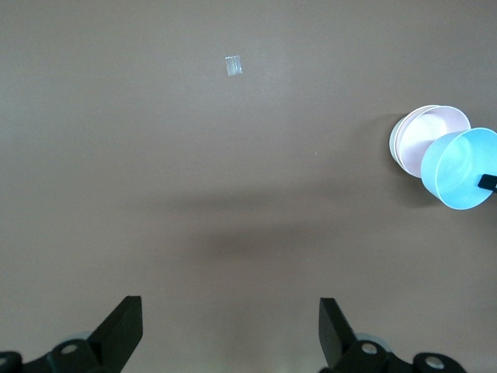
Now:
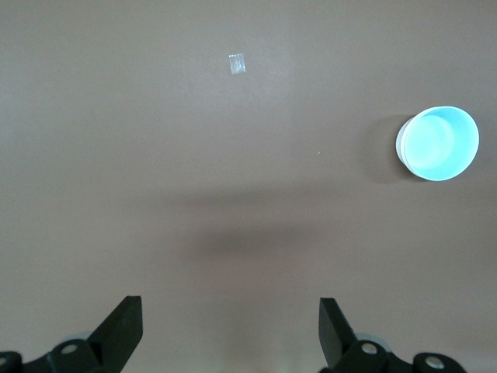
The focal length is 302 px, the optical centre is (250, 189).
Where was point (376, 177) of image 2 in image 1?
[373, 177]
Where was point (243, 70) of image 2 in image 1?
[239, 72]
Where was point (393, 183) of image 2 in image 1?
[390, 182]
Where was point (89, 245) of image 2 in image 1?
[89, 247]
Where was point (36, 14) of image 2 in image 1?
[35, 19]
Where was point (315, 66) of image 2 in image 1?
[311, 67]
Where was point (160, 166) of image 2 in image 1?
[158, 168]
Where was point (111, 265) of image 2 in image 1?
[111, 266]
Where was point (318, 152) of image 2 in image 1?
[315, 152]
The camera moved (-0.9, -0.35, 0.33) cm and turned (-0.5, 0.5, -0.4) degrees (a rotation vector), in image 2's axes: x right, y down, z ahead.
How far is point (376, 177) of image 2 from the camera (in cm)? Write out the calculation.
Same point in image 1: (373, 177)
Lens distortion: small
Without the rotation = (373, 177) rotated by (0.5, -0.5, 0.4) degrees = (370, 175)
Parallax in x = 370 - 376 = -6 px, too small to triangulate
Estimated depth ≈ 55.2 cm
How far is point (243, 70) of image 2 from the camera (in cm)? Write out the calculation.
Same point in image 1: (239, 72)
Lens distortion: small
Without the rotation = (239, 72) rotated by (0.5, -0.5, 0.4) degrees = (237, 69)
Parallax in x = 237 - 243 = -6 px, too small to triangulate
Estimated depth ≈ 51.1 cm
